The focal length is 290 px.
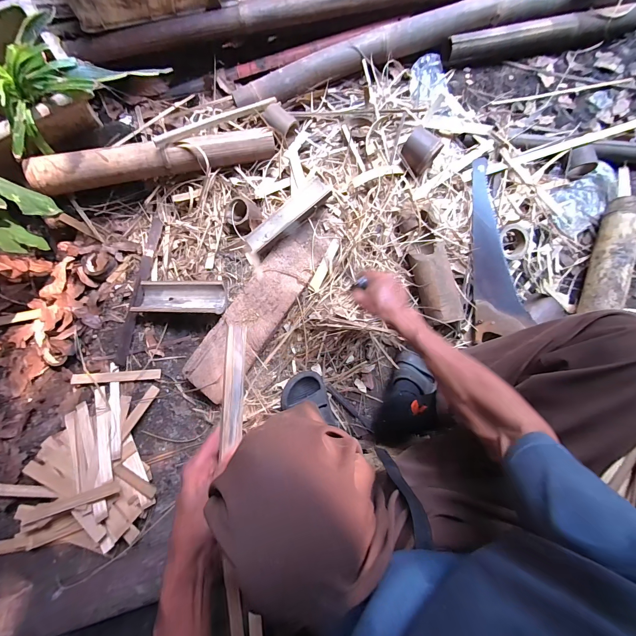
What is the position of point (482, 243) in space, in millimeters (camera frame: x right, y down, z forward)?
(391, -177, 699)

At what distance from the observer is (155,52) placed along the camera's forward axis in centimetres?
77.7

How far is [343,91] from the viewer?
836 mm

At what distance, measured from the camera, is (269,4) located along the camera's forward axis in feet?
2.446

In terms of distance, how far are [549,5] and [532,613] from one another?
1.315 m

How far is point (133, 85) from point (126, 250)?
1.570 ft

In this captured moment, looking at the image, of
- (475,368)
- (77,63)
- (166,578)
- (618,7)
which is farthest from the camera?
(618,7)

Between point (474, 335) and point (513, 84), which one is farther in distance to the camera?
point (513, 84)

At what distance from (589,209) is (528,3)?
0.586 m

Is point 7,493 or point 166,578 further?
point 7,493

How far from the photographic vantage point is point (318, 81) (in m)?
0.804

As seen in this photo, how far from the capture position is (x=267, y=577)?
0.166m

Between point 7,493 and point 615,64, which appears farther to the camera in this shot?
point 615,64

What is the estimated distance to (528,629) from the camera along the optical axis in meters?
0.183

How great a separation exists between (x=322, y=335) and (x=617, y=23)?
1184mm

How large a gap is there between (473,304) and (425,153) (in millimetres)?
380

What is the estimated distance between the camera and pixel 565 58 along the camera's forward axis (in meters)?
0.848

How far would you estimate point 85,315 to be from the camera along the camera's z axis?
75.3cm

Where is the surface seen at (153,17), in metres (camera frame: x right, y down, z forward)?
(-0.410, -0.750, 0.735)

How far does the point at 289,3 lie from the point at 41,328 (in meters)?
1.054

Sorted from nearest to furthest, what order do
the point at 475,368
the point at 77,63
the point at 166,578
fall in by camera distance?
the point at 166,578, the point at 475,368, the point at 77,63

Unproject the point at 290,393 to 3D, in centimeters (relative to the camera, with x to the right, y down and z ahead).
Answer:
(-6.3, 17.2, 67.5)

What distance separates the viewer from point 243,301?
70.1 cm
